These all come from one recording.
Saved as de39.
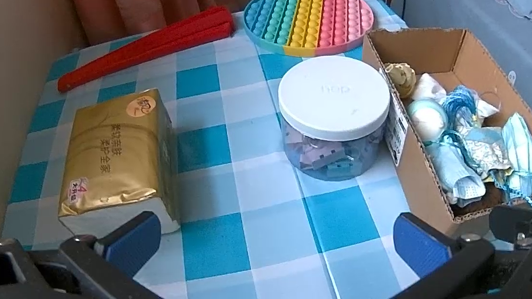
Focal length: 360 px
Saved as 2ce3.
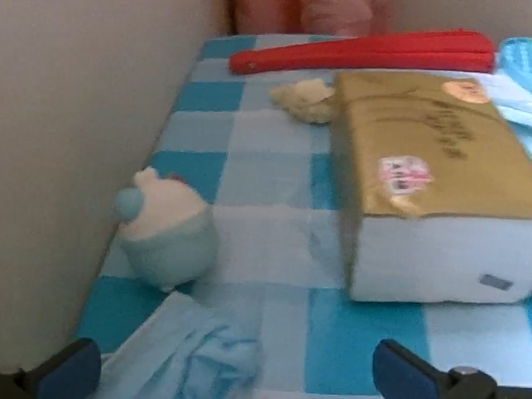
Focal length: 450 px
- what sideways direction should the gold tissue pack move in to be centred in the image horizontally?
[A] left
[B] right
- A
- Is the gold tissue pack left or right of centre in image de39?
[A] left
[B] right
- A
